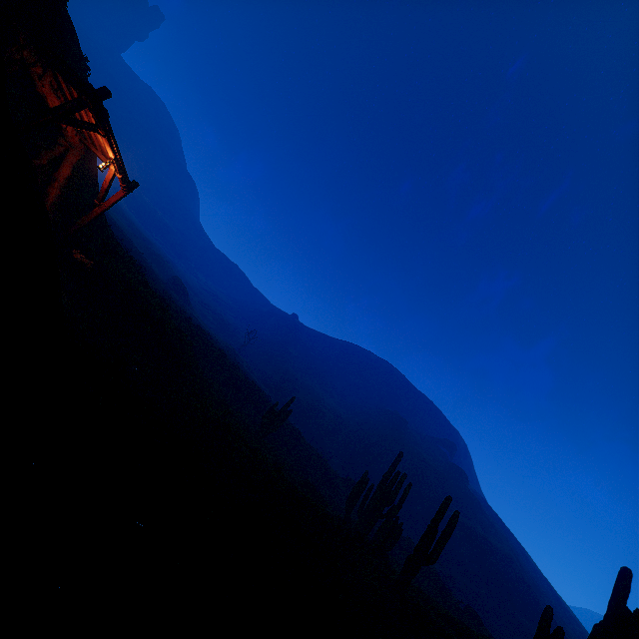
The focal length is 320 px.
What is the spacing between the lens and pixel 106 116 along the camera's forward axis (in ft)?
30.9

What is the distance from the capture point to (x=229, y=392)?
29000mm

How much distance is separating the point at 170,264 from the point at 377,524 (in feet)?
223

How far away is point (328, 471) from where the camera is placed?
33.6 m

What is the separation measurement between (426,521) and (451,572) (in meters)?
7.58

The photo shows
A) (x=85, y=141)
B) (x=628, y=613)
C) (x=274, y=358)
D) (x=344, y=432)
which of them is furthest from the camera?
(x=274, y=358)

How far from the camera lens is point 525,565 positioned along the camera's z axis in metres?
52.6

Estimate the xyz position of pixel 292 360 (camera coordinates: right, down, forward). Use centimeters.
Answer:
(-664, 1003, 7731)

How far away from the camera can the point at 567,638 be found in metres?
37.9

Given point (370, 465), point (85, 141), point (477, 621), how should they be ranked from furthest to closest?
point (370, 465), point (477, 621), point (85, 141)

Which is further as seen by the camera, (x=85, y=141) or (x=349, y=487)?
(x=349, y=487)

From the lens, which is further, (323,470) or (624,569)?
(323,470)

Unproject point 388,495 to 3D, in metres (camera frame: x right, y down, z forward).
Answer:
(3.74, 9.50, 17.22)

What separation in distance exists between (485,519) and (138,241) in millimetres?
79280

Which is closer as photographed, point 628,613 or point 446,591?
point 628,613

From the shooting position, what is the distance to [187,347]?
57.2ft

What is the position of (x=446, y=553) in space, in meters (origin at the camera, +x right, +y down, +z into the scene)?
(15.93, 29.29, 39.97)

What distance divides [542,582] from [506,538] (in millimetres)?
11308

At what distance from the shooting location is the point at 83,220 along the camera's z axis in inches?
497

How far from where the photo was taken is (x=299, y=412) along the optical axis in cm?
5538

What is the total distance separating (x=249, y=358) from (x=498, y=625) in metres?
54.0

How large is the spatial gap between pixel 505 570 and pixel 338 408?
119 ft

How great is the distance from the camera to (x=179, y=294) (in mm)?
57500
